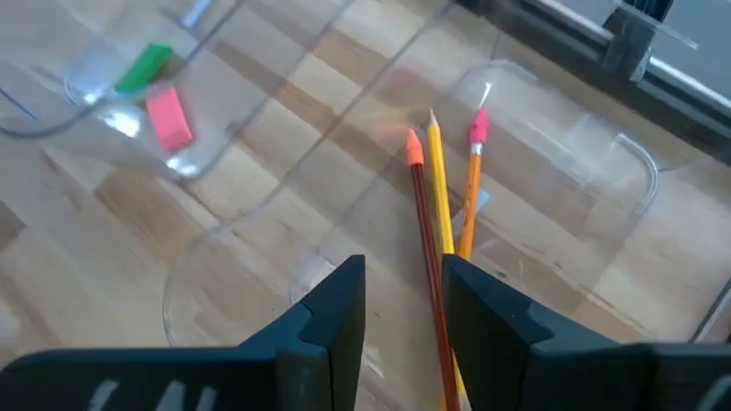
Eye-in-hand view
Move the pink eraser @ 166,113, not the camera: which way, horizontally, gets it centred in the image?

right

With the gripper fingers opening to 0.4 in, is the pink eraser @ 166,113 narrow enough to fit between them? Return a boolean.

false

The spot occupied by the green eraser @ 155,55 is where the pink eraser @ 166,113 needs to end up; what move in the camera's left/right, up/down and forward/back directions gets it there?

left 0.5 in / up 1.8 in / forward 0.3 in

